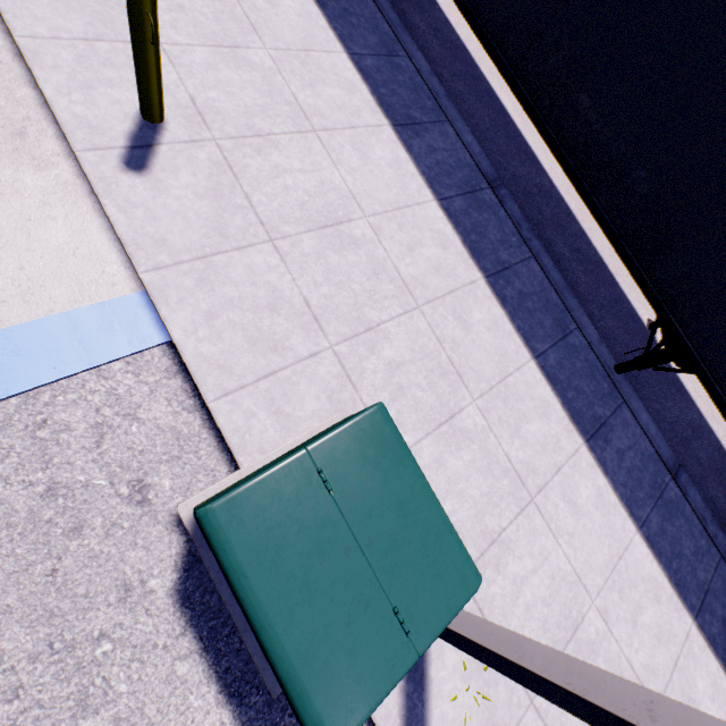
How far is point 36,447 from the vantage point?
8.38 ft

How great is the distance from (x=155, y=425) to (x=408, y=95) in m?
5.70

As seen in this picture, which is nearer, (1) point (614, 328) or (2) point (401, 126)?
(2) point (401, 126)

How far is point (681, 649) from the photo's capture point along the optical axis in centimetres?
426

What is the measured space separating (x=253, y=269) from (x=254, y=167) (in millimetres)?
1255

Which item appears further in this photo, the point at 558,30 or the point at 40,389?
the point at 558,30

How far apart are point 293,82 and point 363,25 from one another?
2.12 m

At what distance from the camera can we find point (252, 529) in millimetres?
1922

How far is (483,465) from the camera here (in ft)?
12.8

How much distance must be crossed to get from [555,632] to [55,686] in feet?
13.6

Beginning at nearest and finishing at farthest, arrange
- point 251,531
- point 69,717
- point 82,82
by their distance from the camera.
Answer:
1. point 251,531
2. point 69,717
3. point 82,82

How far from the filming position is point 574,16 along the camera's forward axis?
4.07 meters

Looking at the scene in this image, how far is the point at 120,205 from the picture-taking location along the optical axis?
10.4 ft

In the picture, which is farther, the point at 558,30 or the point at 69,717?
the point at 558,30

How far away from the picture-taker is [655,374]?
6.35 metres

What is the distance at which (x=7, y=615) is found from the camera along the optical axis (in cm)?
225

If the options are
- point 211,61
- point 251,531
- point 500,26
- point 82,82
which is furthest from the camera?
point 500,26

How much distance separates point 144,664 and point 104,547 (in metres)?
0.81

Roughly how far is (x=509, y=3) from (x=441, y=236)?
2.89 meters

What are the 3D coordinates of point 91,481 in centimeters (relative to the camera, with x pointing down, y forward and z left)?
(86, 262, 196)

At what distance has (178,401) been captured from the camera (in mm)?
3018

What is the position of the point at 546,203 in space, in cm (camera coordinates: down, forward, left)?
(-291, 663, -335)

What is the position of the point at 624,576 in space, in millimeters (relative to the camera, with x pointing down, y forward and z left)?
(2501, 4246, -3059)
